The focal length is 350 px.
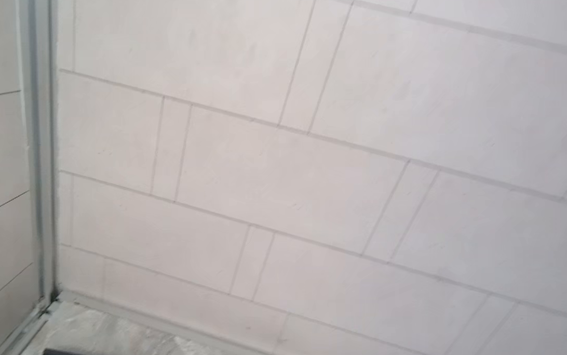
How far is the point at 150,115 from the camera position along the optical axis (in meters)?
0.425

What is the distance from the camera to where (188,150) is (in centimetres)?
44.1

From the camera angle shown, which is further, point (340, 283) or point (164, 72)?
point (340, 283)

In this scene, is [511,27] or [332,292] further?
[332,292]

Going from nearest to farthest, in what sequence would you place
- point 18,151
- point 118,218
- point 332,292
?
point 18,151 < point 118,218 < point 332,292

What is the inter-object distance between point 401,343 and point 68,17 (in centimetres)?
60.0

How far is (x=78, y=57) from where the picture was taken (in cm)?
40.1

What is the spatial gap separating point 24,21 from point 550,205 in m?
0.619

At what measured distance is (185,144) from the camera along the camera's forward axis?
438mm

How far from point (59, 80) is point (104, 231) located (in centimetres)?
20.5

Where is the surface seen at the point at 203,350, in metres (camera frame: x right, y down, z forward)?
(-0.118, 0.239, 0.480)

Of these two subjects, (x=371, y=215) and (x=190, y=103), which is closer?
(x=190, y=103)

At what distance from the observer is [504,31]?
0.404m

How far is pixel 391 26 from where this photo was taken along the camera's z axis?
0.400 m

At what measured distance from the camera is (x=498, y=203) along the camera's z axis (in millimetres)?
464

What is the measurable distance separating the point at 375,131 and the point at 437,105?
0.208 ft

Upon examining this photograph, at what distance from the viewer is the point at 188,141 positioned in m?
0.437

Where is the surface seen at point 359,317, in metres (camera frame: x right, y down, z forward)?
(0.104, 0.190, 0.521)

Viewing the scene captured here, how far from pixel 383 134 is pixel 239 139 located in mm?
163

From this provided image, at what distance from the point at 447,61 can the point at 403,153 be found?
93mm

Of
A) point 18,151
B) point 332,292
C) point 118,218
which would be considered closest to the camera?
point 18,151

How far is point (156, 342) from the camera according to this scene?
1.527 feet

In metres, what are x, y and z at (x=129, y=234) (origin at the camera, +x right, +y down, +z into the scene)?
(-0.232, 0.080, 0.482)
